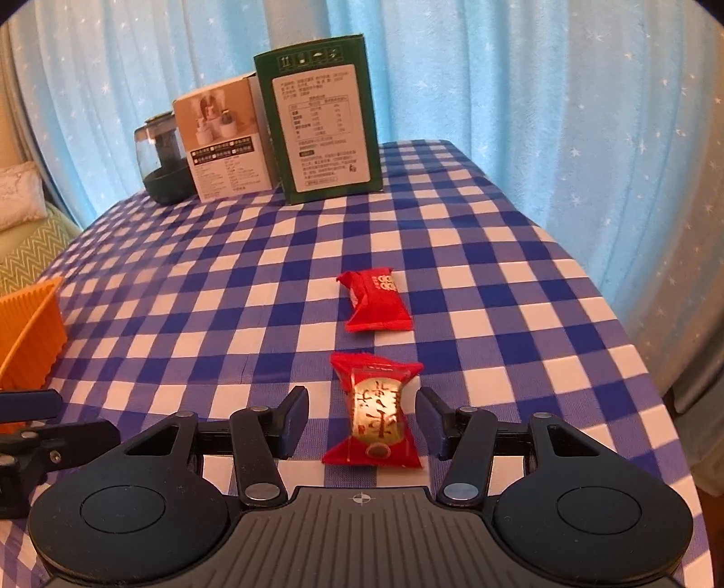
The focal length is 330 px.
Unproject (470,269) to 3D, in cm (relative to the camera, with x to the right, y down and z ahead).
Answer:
(9.5, -3.8, 28.4)

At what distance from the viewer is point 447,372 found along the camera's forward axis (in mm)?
213

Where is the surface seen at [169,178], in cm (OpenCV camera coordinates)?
(-34.1, -24.0, 50.0)

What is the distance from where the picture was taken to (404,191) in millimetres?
413

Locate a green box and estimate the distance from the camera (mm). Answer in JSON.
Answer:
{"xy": [324, 122], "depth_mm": 355}

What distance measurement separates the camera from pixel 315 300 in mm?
280

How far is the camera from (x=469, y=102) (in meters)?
0.56

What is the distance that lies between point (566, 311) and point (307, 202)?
0.34m

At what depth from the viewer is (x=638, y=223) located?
603mm

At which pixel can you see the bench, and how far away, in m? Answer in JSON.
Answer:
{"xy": [498, 253], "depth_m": 0.295}

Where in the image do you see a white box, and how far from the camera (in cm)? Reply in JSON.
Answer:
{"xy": [224, 140], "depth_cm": 43.6}

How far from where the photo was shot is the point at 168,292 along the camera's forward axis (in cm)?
31.9

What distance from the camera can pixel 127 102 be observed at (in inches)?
27.17

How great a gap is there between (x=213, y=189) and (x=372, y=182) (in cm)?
27.2

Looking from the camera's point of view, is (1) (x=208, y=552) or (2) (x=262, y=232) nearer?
(1) (x=208, y=552)

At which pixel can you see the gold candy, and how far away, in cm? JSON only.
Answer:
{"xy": [374, 410], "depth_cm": 16.4}

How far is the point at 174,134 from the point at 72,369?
17.59 inches

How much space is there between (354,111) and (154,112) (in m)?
0.77

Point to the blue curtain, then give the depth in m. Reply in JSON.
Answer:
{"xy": [543, 91], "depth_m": 0.492}

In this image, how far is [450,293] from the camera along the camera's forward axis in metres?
0.27

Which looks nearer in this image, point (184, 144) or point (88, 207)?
point (184, 144)

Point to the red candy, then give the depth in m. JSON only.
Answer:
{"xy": [378, 301], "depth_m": 0.244}

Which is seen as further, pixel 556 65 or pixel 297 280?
pixel 556 65
